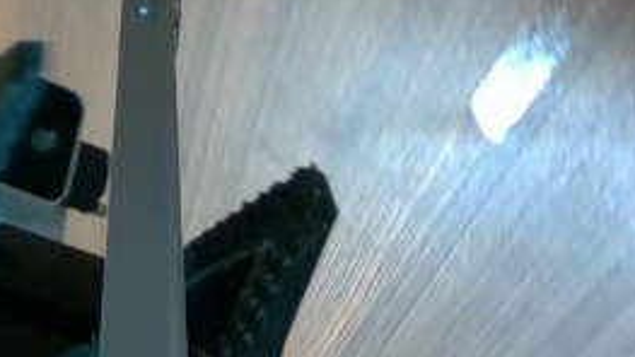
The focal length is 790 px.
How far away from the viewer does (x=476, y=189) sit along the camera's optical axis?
37.0 centimetres

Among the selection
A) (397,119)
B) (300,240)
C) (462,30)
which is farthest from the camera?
(397,119)

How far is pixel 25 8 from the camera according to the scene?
1.864ft

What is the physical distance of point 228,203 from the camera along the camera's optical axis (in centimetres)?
49.9

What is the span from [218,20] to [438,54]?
0.136 meters

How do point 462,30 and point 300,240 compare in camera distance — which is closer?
point 300,240

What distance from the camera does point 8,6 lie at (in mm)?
583

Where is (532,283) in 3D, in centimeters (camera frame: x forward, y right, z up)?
(37.4, 9.0, -4.4)

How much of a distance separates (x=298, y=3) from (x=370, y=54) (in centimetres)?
4.6

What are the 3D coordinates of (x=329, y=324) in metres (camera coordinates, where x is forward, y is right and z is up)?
(0.482, 0.004, -0.084)

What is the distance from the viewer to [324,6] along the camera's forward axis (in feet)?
1.244

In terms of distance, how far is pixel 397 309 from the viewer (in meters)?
0.437

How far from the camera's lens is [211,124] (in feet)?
1.561

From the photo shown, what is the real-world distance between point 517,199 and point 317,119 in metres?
0.107

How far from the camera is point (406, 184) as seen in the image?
395mm

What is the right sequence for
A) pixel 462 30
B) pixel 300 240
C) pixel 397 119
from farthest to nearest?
pixel 397 119 > pixel 462 30 > pixel 300 240

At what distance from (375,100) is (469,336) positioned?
4.87 inches

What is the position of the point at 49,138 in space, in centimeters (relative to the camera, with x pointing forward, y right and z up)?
(23.8, -8.4, 1.2)

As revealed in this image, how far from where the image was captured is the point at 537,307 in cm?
37.7

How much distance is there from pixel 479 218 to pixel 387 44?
0.286ft

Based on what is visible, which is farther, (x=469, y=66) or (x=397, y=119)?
(x=397, y=119)

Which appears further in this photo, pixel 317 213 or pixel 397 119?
pixel 397 119

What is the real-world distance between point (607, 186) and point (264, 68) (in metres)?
0.176
